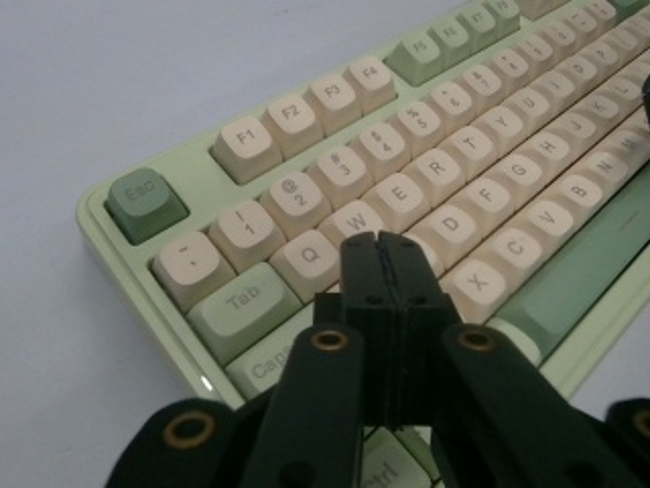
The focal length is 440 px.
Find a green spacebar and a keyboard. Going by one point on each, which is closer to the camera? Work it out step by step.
Green spacebar: pixel (549, 306), depth ≈ 13.0 cm
Keyboard: pixel (468, 143), depth ≈ 16.0 cm
Depths: 13.0 < 16.0
Closer: green spacebar
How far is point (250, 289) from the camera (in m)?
0.123
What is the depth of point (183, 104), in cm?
20.8
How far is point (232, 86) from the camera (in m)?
0.217
